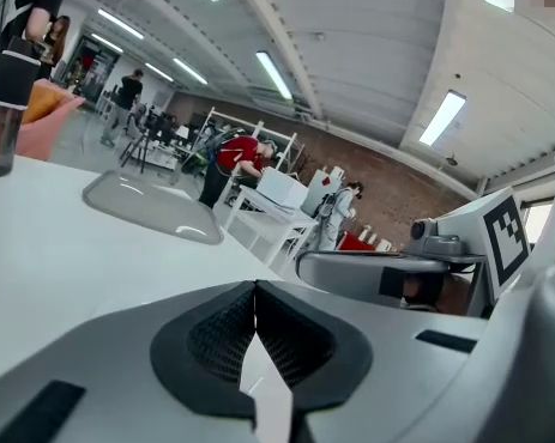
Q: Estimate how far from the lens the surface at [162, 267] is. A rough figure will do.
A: 0.3 metres
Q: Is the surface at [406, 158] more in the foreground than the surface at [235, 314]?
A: no
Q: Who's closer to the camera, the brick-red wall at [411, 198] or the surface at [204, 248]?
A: the surface at [204, 248]
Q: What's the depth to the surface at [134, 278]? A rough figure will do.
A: 0.2 metres
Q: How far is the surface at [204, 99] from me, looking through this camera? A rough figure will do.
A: 4.9 metres
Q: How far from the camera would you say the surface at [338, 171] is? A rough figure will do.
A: 3.3 metres
